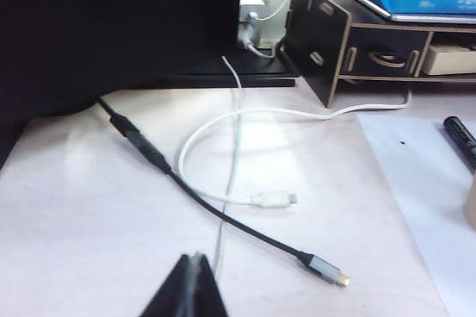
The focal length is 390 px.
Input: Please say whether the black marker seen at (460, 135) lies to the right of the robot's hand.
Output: Yes
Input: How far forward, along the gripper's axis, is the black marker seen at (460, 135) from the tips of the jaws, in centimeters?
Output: 30.8 centimeters
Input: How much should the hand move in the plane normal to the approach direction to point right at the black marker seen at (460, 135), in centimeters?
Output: 26.0 centimeters to the right, 15.7 centimeters down
